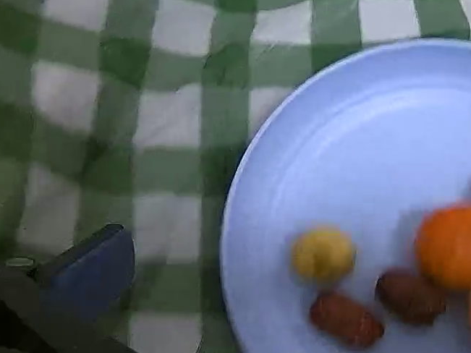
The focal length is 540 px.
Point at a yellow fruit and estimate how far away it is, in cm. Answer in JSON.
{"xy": [322, 252], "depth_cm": 22.2}
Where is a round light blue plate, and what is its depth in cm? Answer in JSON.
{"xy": [394, 134], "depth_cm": 26.2}
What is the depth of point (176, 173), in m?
0.256
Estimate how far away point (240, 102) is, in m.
0.278
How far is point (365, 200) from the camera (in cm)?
24.8
